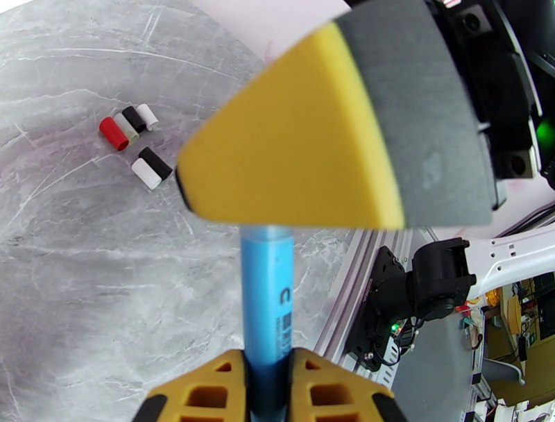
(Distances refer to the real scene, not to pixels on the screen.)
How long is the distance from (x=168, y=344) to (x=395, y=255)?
396mm

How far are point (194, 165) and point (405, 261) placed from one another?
1.662 feet

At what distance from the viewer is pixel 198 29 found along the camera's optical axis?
43.4cm

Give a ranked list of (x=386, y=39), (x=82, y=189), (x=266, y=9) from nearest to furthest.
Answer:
(x=386, y=39)
(x=82, y=189)
(x=266, y=9)

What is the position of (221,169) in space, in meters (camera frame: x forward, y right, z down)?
(0.050, -0.009, -0.009)

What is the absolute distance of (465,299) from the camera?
0.262 meters

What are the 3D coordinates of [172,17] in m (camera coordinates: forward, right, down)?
(0.410, -0.183, -0.370)

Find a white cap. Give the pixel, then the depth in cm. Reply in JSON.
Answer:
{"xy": [147, 116], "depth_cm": 28.4}

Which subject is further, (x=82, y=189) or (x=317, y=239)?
(x=317, y=239)

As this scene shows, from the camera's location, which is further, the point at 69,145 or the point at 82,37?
the point at 82,37

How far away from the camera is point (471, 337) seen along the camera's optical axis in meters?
0.554

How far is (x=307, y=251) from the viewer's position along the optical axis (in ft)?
1.165

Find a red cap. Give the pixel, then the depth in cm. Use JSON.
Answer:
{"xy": [113, 132], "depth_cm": 25.2}

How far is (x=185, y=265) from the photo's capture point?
0.259 meters

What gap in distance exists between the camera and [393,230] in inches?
19.62

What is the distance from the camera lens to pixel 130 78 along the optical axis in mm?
305

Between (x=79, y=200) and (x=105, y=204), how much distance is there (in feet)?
0.089

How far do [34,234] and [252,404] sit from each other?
0.226m

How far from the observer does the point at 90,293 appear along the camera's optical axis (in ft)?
0.644
